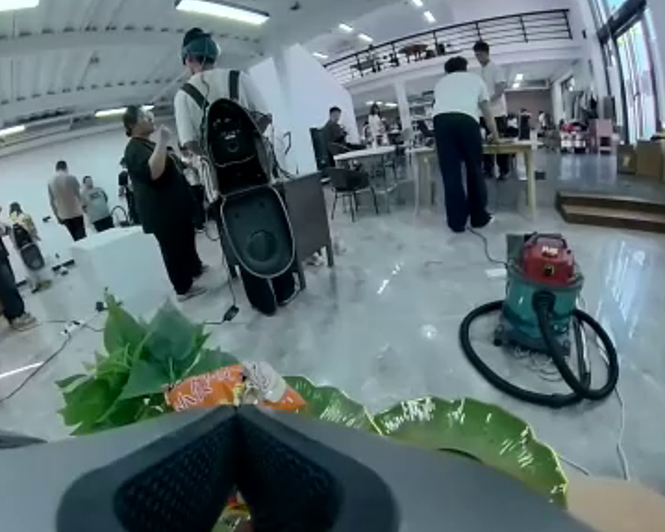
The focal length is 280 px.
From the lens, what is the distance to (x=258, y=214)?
1348 mm

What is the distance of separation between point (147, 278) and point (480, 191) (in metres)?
3.311

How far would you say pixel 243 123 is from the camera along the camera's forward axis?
118.2 centimetres

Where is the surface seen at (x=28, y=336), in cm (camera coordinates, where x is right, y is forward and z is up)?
(-266.5, 150.4, -67.3)

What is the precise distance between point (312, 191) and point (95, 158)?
464.5cm

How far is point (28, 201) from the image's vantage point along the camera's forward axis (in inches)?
109.87

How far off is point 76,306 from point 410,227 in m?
3.565

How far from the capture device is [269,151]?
1.301 metres

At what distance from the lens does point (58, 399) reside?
94.6 centimetres

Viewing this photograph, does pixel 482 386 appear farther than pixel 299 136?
No

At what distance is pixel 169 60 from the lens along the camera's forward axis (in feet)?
10.348

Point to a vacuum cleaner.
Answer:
[549, 308]

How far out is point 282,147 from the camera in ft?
15.145

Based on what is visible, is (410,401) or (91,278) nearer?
(410,401)

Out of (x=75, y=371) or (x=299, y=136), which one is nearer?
(x=75, y=371)

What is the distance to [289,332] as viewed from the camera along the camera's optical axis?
1.509m

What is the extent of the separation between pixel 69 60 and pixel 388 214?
448.0cm

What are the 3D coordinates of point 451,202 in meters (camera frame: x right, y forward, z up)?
(1.092, 2.589, 0.559)
